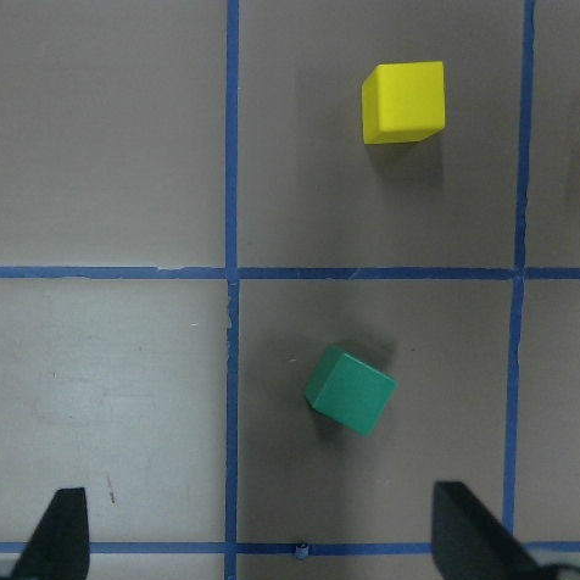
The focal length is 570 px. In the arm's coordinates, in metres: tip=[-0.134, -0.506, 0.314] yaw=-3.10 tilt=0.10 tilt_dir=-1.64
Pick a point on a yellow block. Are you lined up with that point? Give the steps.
Yellow block: at (405, 102)
Where the gripper would land: (225, 357)
Gap right in the image: about 0.135 m
Gap up in the image: about 0.193 m
Image right, in the arm's axes = (cos(yaw), sin(yaw)) = (cos(-3.10), sin(-3.10)) = (-0.999, -0.042)
Image up, in the arm's axes = (-sin(yaw), cos(yaw)) = (0.042, -0.999)
Move = gap right * image right + gap up * image up = 0.135 * (-0.999, -0.042) + 0.193 * (0.042, -0.999) = (-0.127, -0.198) m
Target = tip + move = (-0.134, -0.506) + (-0.127, -0.198) = (-0.261, -0.704) m
Length of the move = sqrt((-0.127)^2 + (-0.198)^2) = 0.235 m
Lined up (within 0.02 m)? 0.235 >= 0.02, so no
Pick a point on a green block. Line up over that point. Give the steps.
Green block: at (347, 390)
Where the gripper would land: (225, 357)
Gap right in the image: about 0.090 m
Gap up in the image: about -0.021 m
Image right, in the arm's axes = (cos(yaw), sin(yaw)) = (cos(-3.10), sin(-3.10)) = (-0.999, -0.042)
Image up, in the arm's axes = (-sin(yaw), cos(yaw)) = (0.042, -0.999)
Move = gap right * image right + gap up * image up = 0.090 * (-0.999, -0.042) + (-0.021) * (0.042, -0.999) = (-0.091, 0.017) m
Target = tip + move = (-0.134, -0.506) + (-0.091, 0.017) = (-0.225, -0.489) m
Length of the move = sqrt((-0.091)^2 + 0.017^2) = 0.093 m
Already lined up (within 0.02 m)? 0.093 >= 0.02, so no
